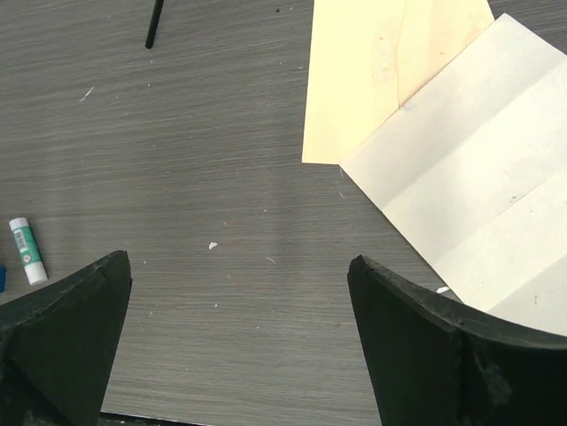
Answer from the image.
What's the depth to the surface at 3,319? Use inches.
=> 3.0
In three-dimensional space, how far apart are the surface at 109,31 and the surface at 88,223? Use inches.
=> 9.0
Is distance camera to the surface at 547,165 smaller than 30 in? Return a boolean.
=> true
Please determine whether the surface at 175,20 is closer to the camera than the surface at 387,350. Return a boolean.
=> false
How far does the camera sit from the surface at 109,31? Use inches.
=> 17.2
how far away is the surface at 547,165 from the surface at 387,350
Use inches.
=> 12.6
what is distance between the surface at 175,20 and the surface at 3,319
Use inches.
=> 16.7
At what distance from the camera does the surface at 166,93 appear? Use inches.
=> 16.5
